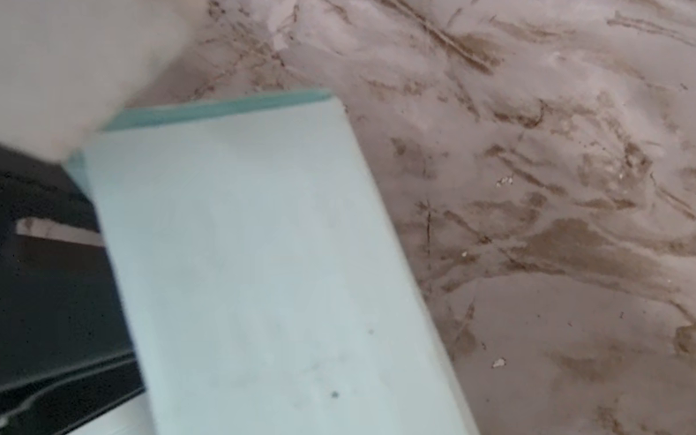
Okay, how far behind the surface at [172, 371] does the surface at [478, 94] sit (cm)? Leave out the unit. 13.1
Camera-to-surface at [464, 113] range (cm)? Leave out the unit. 21.5
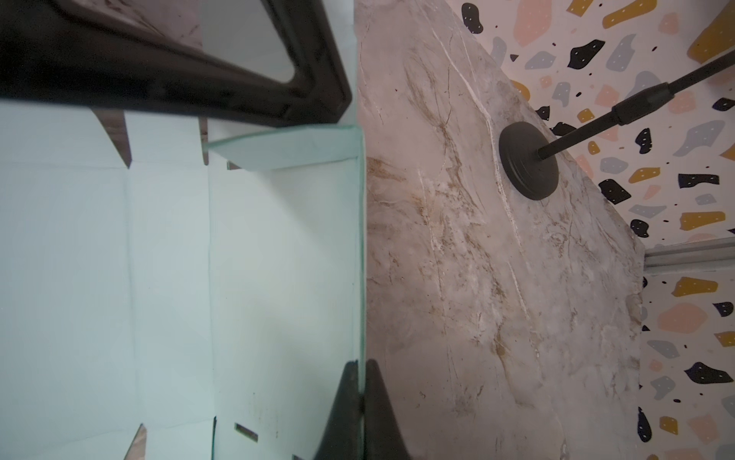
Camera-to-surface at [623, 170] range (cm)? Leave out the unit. 46.1
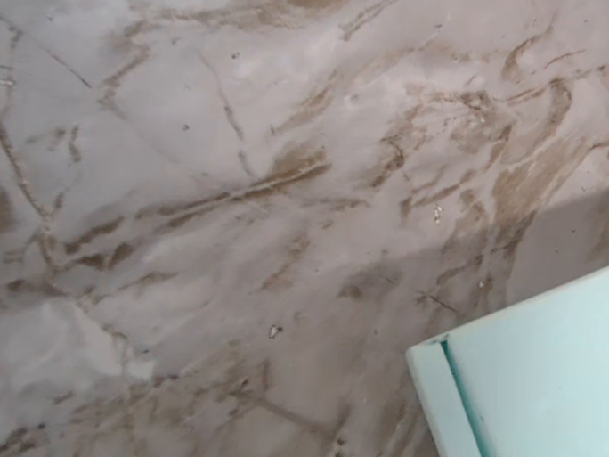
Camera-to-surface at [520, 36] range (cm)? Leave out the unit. 22.8
